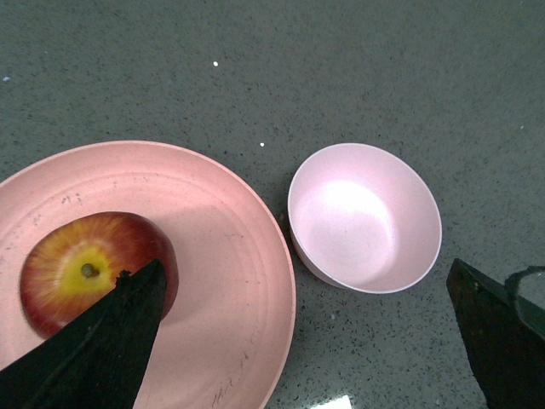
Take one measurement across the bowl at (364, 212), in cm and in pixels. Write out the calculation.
Actual size: about 11.6 cm
Opposite edges: (289, 218), (439, 218)
Size in the image = 439 - 289 = 150 px
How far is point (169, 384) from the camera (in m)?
0.216
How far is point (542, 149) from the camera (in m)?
0.392
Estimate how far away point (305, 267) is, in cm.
27.3
